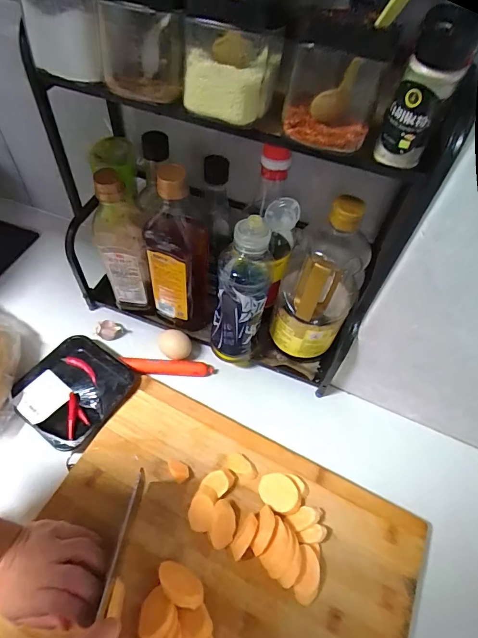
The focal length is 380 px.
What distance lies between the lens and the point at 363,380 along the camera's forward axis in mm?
544

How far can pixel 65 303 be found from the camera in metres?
0.688

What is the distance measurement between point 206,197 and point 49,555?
0.456 m

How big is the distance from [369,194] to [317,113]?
22.2cm

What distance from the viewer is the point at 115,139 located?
0.505 metres

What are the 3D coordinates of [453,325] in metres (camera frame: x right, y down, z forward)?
(0.212, 0.007, 0.376)

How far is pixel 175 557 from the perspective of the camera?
0.423m

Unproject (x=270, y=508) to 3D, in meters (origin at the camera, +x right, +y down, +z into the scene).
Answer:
(0.038, 0.223, 0.450)

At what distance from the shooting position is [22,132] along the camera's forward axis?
0.776 metres

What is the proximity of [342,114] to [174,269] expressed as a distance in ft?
0.843

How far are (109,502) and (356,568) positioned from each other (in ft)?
0.969

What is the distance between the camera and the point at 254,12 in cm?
32.7

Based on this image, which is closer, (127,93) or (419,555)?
(127,93)

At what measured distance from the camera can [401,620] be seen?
1.334ft

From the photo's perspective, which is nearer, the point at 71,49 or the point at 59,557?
the point at 59,557

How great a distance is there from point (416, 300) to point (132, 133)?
461 mm

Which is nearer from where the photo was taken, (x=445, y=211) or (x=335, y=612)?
(x=445, y=211)

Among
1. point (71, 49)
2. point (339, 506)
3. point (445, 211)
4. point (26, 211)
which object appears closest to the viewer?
point (445, 211)

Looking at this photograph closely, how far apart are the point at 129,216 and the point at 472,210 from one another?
1.199 feet

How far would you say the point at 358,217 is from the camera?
0.391 metres

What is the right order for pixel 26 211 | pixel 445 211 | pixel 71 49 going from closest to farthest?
pixel 445 211
pixel 71 49
pixel 26 211

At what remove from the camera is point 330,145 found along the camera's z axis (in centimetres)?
31.5

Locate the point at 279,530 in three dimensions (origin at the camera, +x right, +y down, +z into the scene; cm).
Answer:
(4.4, 23.4, 42.1)
